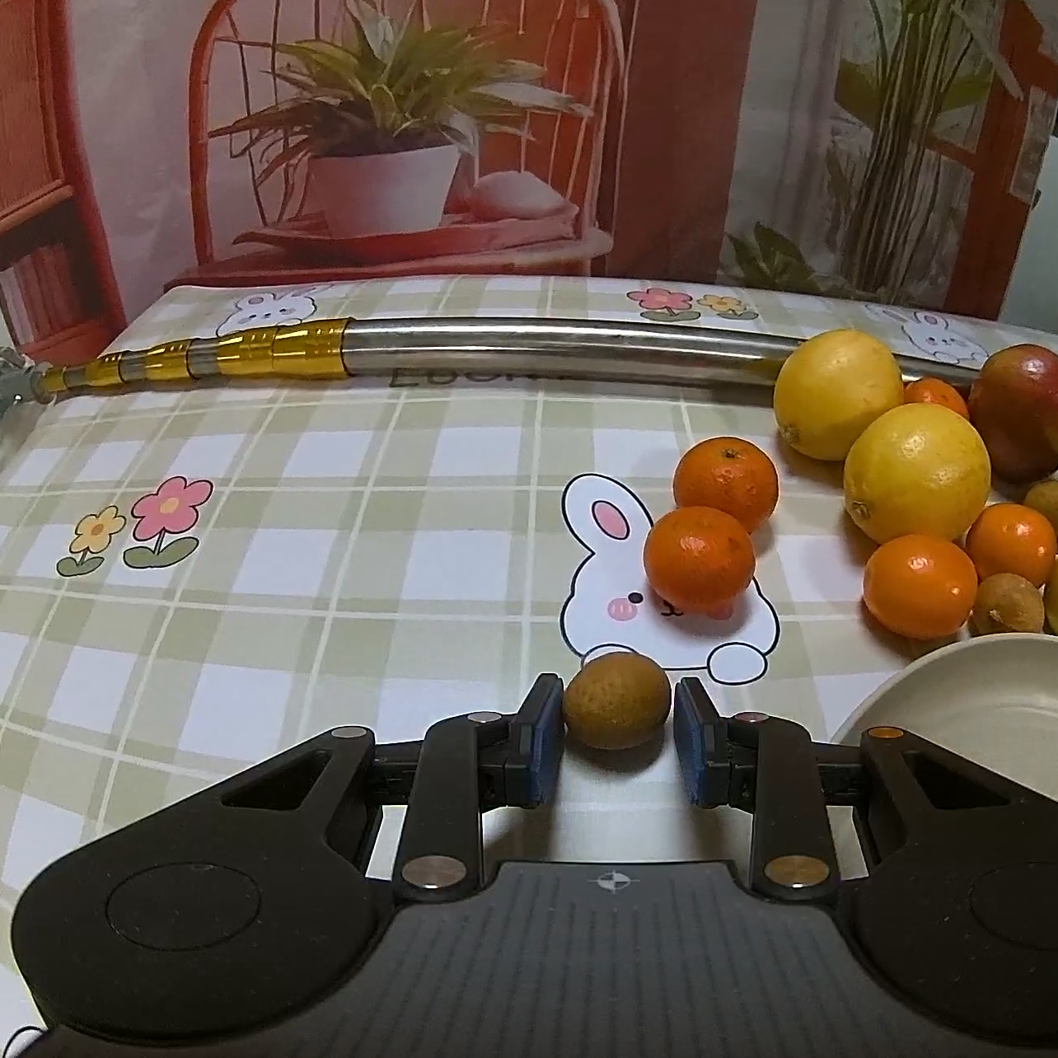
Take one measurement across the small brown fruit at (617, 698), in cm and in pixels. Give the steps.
Actual size ≈ 2.4 cm
Edge pixels: (617, 650), (617, 750)
Apparent size = 750 − 650 = 100 px
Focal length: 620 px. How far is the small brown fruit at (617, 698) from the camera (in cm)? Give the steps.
Distance = focal length × actual size ÷ apparent size = 620 × 2.4 ÷ 100 = 14.9 cm
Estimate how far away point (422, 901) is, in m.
0.06
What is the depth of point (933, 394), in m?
0.24
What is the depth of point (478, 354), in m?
0.26
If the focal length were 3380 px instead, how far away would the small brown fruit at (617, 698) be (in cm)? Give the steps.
Distance = focal length × actual size ÷ apparent size = 3380 × 2.4 ÷ 100 = 81.1 cm
